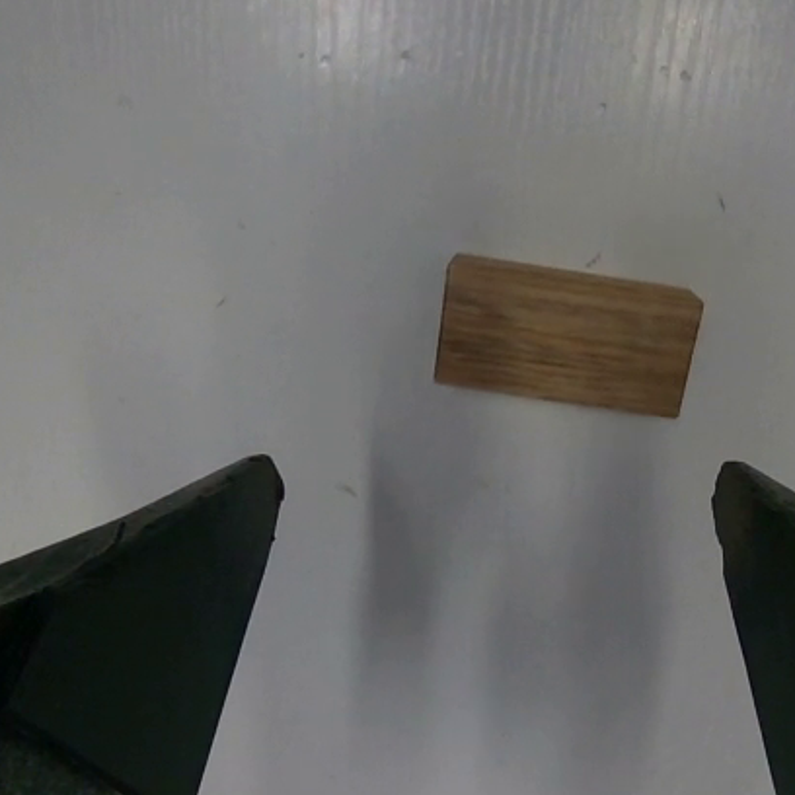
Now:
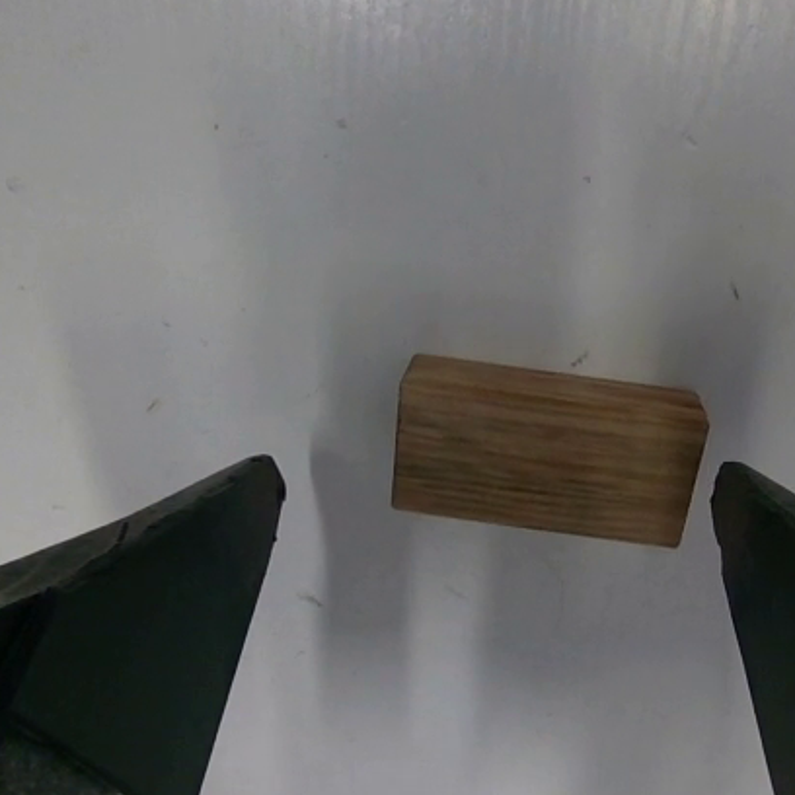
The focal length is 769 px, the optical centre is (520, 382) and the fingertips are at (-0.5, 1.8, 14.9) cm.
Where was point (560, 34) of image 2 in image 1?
out of view
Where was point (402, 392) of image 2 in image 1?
[449, 274]
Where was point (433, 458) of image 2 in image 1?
[472, 334]
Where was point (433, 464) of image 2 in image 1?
[472, 339]
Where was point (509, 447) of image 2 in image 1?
[537, 324]
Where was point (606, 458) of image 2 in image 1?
[618, 334]
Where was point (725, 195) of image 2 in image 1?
[713, 121]
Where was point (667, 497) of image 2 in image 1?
[667, 370]
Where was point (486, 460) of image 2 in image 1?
[517, 336]
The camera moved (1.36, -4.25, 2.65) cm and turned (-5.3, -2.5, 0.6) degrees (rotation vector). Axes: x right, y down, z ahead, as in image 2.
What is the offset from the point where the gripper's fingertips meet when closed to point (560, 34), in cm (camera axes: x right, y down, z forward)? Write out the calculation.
Same point in image 1: out of view, so can't triangulate
Depth: about 13.2 cm
Right of the camera = (x - centre x) * depth / focal length = (560 - 520) * 13.2 / 769 = 0.7 cm
Down from the camera = (y - centre y) * depth / focal length = (34 - 382) * 13.2 / 769 = -6.0 cm
Offset = (right, down, depth) - fingertips = (0.7, -6.0, 13.2) - (-0.5, 1.8, 14.9) = (1.2, -7.8, -1.7) cm
Between the fingers? no
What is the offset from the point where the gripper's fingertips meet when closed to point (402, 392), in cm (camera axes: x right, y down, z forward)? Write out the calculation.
Same point in image 1: (449, 274)
Lens distortion: small
Without the rotation = (449, 274) rotated by (5.3, 2.5, -0.6) degrees = (480, 201)
Shift in y = 201 - 392 = -191 px
Pixels from centre = 201 - 382 = -181 px
Depth = (focal length * move down - pixels from centre * move ahead) / shift = (769 * (-4.25) - (-181) * 2.65) / (-191) = (-3268.25 - (-479.65)) / (-191) = -2788.6 / (-191) = 14.6 cm
Right of the camera = (x - centre x) * depth / focal length = (402 - 520) * 14.6 / 769 = -2.2 cm
Down from the camera = (y - centre y) * depth / focal length = (392 - 382) * 14.6 / 769 = 0.2 cm
Offset = (right, down, depth) - fingertips = (-2.2, 0.2, 14.6) - (-0.5, 1.8, 14.9) = (-1.7, -1.6, -0.3) cm
Between the fingers? maybe
